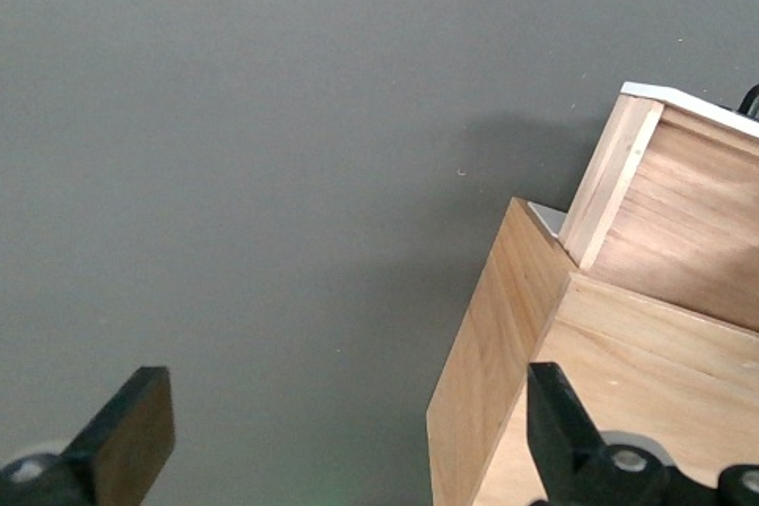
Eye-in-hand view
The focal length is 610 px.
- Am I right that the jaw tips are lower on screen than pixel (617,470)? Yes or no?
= no
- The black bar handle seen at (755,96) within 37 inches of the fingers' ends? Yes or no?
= yes
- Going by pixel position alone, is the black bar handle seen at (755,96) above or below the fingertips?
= above
